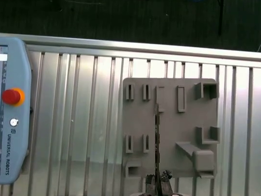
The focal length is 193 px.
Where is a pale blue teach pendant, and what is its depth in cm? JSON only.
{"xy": [7, 144], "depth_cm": 37.5}
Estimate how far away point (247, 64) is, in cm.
44.2
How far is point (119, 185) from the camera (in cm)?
41.9
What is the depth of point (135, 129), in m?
0.418
